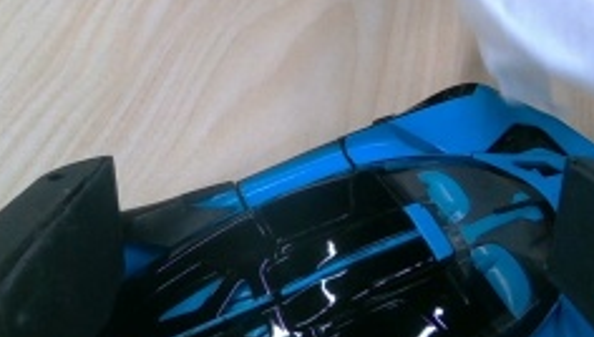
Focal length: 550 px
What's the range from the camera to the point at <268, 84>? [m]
0.16m
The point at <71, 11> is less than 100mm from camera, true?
no
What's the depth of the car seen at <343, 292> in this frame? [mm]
89mm
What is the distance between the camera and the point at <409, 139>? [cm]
12cm
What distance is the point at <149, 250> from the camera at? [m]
0.10m
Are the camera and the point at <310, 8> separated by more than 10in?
no
